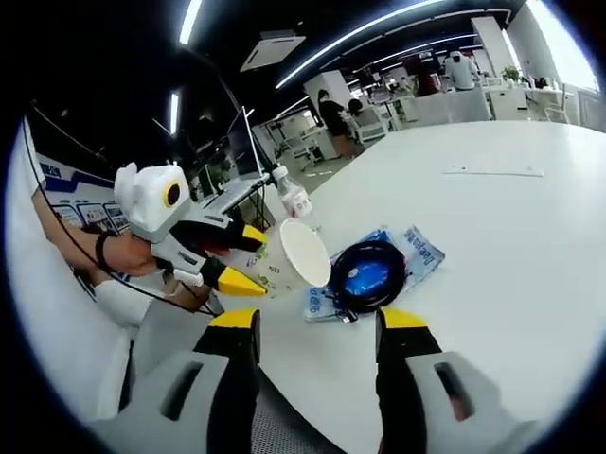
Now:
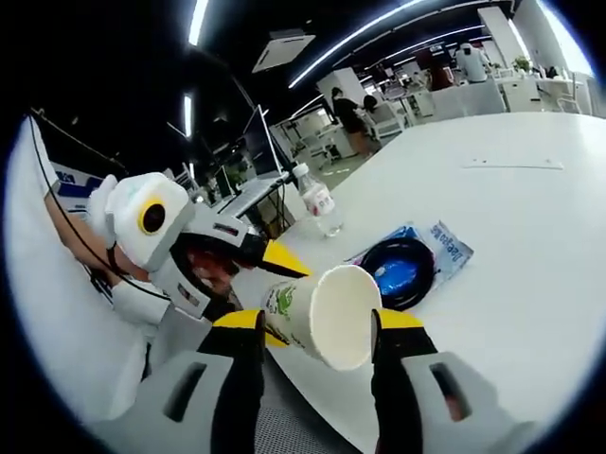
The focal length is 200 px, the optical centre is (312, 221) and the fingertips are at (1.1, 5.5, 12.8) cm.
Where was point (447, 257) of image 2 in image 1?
[419, 261]
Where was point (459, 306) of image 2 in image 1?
[430, 308]
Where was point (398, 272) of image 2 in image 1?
[370, 274]
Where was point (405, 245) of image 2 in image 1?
[378, 248]
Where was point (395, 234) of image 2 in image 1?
[369, 237]
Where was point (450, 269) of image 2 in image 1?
[421, 272]
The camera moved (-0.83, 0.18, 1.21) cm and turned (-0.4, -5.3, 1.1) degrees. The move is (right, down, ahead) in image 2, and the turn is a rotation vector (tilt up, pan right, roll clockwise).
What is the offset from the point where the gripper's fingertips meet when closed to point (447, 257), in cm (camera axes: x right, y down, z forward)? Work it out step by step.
In image 1: (419, 261)
Lens distortion: too large to triangulate
Estimated depth ≈ 22.7 cm
Right of the camera ≈ 18.6 cm
Down from the camera ≈ 5.0 cm
Offset = (right, down, depth) - fingertips = (18.6, 5.0, 22.7) - (1.1, 5.5, 12.8) = (17.5, -0.5, 9.9) cm
Between the fingers? no
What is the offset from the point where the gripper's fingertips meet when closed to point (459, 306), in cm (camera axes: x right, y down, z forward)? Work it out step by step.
In image 1: (430, 308)
Lens distortion: too large to triangulate
Estimated depth ≈ 17.3 cm
Right of the camera ≈ 17.4 cm
Down from the camera ≈ 10.2 cm
Offset = (right, down, depth) - fingertips = (17.4, 10.2, 17.3) - (1.1, 5.5, 12.8) = (16.3, 4.7, 4.5) cm
Between the fingers? no
